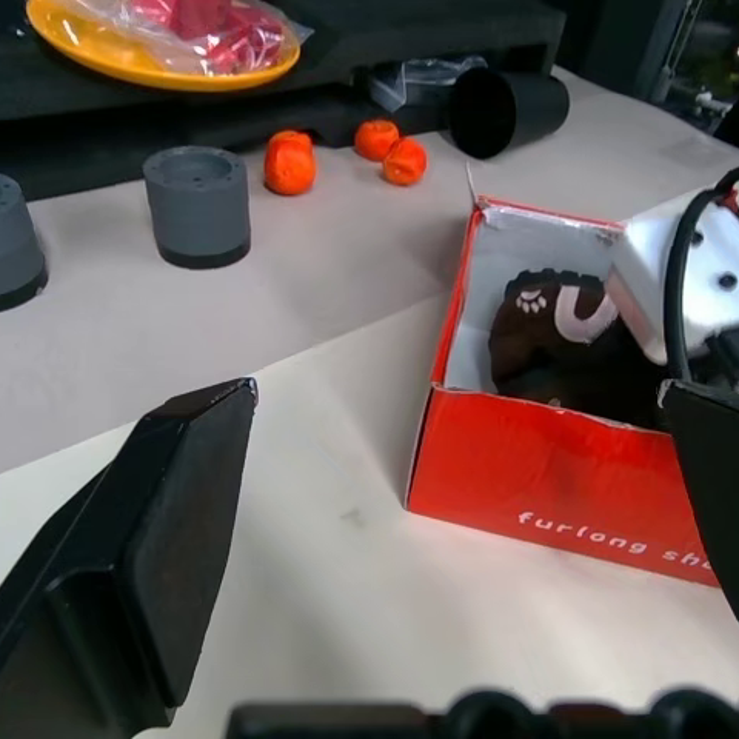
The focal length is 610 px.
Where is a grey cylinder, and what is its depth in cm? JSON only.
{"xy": [197, 183], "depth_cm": 37.1}
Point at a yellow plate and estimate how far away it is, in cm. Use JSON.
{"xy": [88, 42], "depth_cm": 40.8}
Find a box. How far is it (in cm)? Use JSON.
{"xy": [559, 478], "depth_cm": 25.1}
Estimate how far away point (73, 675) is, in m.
0.059
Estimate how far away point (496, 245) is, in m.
0.358
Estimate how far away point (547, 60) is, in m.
0.648
